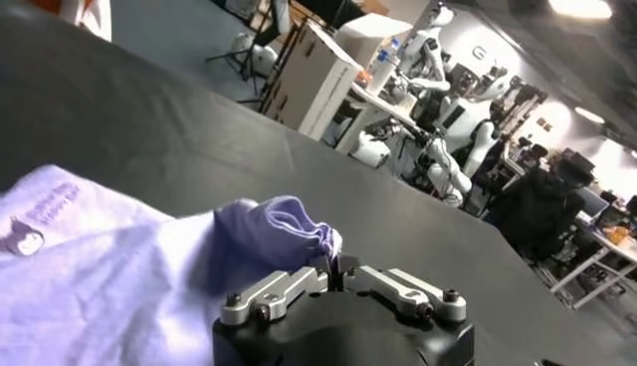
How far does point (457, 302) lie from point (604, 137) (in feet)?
21.02

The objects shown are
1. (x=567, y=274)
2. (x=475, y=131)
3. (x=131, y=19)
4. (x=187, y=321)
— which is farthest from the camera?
(x=567, y=274)

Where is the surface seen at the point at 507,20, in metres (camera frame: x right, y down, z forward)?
(3.531, -3.064, 6.071)

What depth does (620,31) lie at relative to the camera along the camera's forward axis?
14.517 feet

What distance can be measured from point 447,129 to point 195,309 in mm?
2064

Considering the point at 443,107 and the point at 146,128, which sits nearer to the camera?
the point at 146,128

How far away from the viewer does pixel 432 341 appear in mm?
139

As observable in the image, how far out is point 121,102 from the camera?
39.6 centimetres

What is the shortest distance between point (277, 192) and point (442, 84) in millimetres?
2668

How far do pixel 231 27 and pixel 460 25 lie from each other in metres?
4.58

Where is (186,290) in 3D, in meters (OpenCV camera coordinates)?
(-0.102, 0.083, 0.251)

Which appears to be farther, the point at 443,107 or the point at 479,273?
the point at 443,107

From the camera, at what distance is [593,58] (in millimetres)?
4930

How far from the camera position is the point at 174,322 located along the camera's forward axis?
218mm

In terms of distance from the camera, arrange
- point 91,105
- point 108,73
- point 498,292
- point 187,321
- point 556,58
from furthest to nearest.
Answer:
point 556,58
point 498,292
point 108,73
point 91,105
point 187,321

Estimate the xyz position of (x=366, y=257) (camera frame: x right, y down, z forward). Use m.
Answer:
(0.063, 0.097, 0.431)

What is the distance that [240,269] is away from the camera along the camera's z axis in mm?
278

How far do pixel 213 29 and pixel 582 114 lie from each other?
5.70m

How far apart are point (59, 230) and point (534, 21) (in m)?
7.19

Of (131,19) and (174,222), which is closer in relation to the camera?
(174,222)

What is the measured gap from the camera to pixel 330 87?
1303 mm

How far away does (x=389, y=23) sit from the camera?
2539mm

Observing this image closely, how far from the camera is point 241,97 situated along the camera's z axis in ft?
9.34
